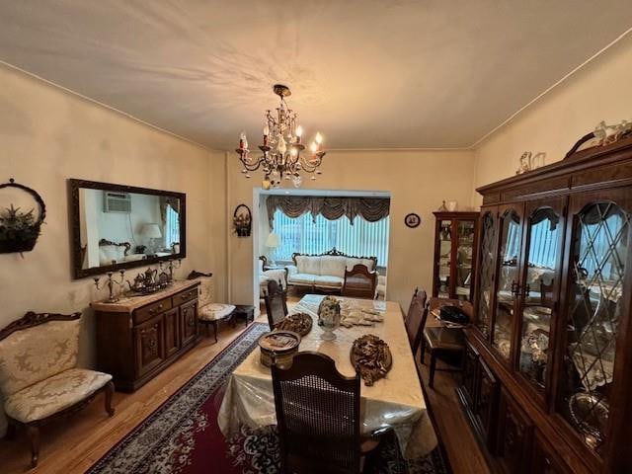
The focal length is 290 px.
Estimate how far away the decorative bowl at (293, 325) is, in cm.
232.1
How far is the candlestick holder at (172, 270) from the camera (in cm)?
366.0
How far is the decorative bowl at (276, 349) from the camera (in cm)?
178.9
